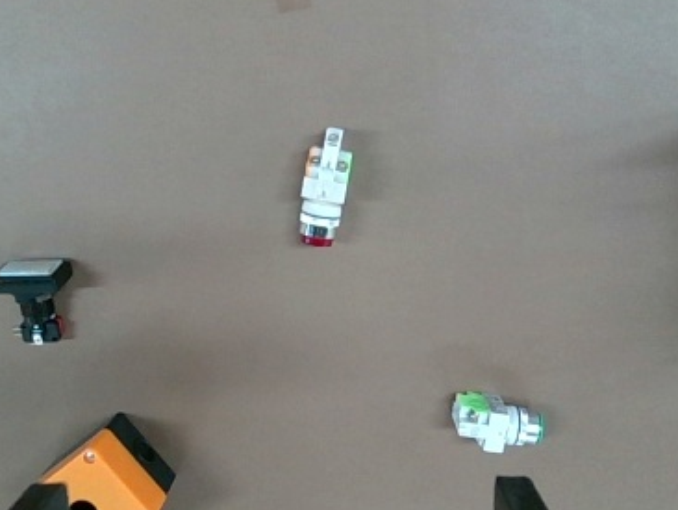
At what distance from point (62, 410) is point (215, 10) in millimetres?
328

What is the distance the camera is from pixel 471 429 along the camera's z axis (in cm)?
52.1

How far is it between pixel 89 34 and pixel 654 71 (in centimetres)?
39.9

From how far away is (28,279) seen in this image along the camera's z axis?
505mm

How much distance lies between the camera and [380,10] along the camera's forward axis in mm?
492

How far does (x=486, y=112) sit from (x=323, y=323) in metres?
0.20

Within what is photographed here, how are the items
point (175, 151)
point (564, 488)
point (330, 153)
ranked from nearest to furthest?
point (330, 153), point (175, 151), point (564, 488)

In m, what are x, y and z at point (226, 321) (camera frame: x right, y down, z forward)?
(-0.085, 0.050, 0.543)

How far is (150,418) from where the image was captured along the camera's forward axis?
1.843 ft

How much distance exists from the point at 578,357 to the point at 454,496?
146mm

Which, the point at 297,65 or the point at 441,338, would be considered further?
the point at 441,338

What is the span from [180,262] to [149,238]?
0.03 metres

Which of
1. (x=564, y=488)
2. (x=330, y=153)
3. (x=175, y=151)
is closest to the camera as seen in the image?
(x=330, y=153)

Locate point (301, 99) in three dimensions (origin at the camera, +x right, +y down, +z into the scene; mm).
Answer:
(-27, -111, 507)

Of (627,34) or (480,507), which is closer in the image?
(627,34)

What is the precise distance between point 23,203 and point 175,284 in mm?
128

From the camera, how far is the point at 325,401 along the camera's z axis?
1.820 ft

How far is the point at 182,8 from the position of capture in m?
0.49

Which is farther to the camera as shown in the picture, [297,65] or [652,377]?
[652,377]

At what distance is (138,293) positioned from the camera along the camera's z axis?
54.1 centimetres

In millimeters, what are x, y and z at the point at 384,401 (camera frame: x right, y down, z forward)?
(34, 111, 554)

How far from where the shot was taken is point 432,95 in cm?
50.4

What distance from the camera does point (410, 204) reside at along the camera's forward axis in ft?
1.71
